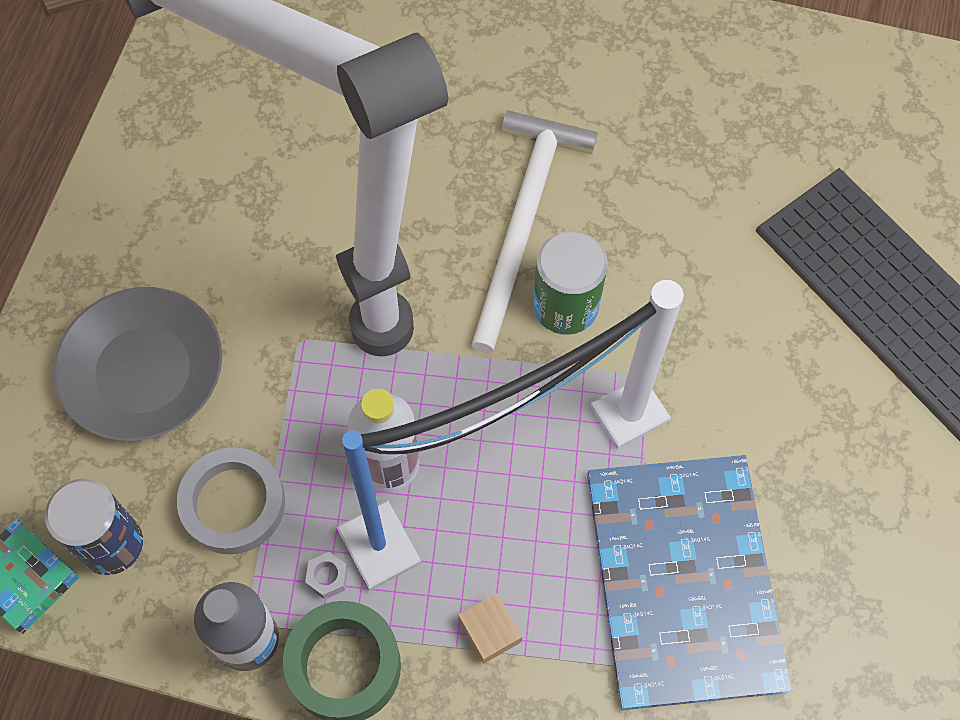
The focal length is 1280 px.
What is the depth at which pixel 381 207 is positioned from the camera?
41.04 inches

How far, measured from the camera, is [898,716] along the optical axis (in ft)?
4.13

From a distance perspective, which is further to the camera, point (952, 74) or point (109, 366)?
point (952, 74)

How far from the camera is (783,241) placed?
1.45 m

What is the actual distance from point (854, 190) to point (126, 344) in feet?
2.76

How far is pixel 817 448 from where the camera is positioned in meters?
1.37

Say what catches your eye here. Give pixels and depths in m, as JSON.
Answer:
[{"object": "plate", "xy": [137, 363], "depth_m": 1.402}]

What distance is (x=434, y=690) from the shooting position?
1268 mm

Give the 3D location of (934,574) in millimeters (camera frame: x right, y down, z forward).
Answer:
(466, 220, 1317)

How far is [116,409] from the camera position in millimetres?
1380

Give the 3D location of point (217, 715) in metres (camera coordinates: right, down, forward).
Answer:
(-0.430, 0.583, 2.105)

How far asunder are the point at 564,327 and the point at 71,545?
55.5 cm

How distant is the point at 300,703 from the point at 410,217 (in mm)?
558

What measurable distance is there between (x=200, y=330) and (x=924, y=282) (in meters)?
0.80

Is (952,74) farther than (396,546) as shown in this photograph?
Yes

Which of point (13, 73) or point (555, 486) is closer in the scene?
point (555, 486)

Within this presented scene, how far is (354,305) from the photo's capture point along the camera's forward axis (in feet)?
4.58

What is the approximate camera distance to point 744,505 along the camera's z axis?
1.33 meters
